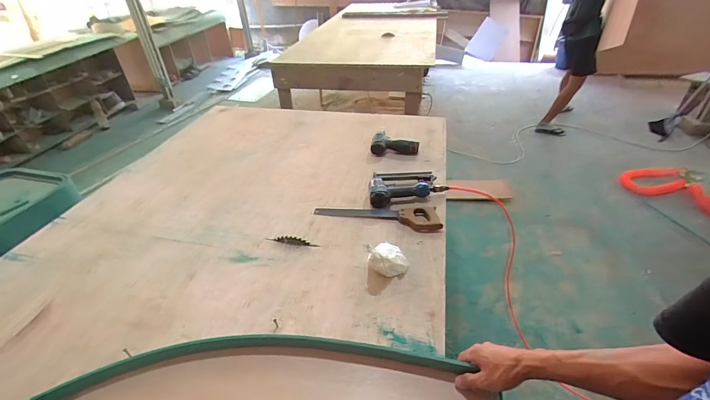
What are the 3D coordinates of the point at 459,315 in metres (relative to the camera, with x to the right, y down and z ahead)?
(0.499, 0.548, 1.629)

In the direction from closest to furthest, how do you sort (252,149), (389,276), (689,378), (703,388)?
(703,388), (689,378), (389,276), (252,149)

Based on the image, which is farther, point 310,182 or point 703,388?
point 310,182

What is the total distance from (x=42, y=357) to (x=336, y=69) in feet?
6.84

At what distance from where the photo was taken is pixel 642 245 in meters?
1.85

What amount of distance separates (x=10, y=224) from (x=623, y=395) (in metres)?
2.53

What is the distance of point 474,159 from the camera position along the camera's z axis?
2.67 m

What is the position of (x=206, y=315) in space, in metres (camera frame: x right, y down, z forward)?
(-0.334, 0.258, 0.766)

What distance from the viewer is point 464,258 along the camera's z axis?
1.88 meters

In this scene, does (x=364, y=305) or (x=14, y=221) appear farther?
(x=14, y=221)

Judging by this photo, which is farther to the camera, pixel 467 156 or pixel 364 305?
pixel 467 156

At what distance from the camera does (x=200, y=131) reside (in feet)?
5.01

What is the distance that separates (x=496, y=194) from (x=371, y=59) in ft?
4.06

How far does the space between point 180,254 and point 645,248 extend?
7.325 ft

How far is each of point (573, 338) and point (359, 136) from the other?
4.261 ft

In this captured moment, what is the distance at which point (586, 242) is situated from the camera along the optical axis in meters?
1.93

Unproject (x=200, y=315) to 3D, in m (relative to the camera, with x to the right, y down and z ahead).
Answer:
(-0.347, 0.259, 0.765)

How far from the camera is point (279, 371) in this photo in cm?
64.4

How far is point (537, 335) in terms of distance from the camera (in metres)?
1.54

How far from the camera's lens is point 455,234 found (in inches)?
79.67

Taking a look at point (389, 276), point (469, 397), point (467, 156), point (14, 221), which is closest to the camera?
point (469, 397)

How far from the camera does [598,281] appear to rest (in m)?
1.73

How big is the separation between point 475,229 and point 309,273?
1426 mm
